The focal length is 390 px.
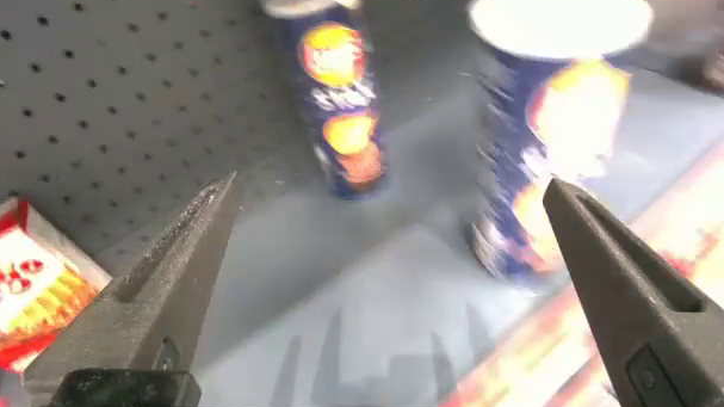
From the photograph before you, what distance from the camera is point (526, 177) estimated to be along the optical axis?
237 mm

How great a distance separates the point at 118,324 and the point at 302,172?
1.306ft

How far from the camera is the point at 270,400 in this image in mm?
282

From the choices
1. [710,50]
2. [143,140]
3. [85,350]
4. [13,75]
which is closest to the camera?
[85,350]

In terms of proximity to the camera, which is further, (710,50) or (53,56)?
(710,50)

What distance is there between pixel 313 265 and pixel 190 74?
20.3 cm

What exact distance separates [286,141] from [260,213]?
0.085 metres

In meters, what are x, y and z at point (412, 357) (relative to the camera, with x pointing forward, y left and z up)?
(0.292, -0.038, -0.116)

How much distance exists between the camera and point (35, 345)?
0.319 meters

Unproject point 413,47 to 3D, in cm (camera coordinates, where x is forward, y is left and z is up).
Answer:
(47.7, -6.2, 19.0)

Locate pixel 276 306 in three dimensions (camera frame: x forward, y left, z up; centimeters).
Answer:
(34.0, 7.5, -9.0)

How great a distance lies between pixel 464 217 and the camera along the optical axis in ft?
1.280

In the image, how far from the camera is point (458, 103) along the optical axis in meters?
0.538

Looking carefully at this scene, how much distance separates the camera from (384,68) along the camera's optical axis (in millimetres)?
468

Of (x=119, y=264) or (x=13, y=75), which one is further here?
(x=119, y=264)

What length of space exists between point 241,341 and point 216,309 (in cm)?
4.5

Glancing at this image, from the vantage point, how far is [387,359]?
0.958 ft

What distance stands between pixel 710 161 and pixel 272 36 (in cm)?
45.6

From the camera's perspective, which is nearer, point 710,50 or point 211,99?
point 211,99

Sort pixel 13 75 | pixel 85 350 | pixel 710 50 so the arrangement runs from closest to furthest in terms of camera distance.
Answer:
pixel 85 350 < pixel 13 75 < pixel 710 50

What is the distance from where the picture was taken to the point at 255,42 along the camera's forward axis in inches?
14.28

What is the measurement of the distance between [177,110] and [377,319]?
256 mm

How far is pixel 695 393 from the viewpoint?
0.219ft
